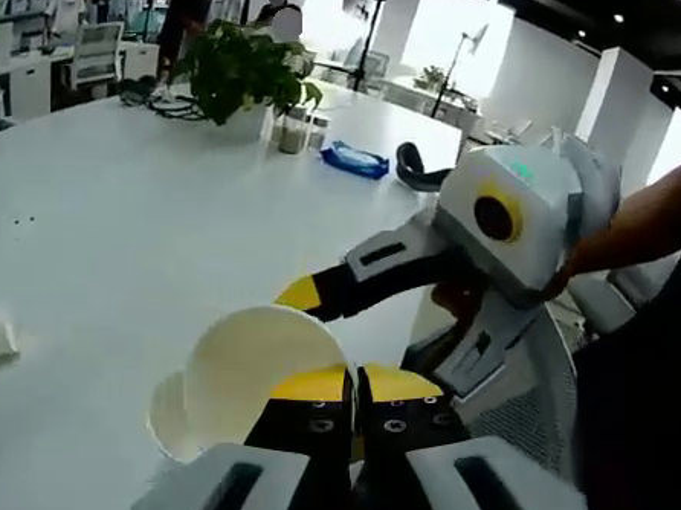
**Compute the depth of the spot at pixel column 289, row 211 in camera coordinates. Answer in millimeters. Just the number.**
578

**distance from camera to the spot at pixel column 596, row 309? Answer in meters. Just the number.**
1.156

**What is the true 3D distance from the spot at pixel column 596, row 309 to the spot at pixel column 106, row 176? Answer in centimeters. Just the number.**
183.6

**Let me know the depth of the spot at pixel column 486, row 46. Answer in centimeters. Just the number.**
412.9

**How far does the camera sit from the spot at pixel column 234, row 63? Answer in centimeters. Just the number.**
59.5

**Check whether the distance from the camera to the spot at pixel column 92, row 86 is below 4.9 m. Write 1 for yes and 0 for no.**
1

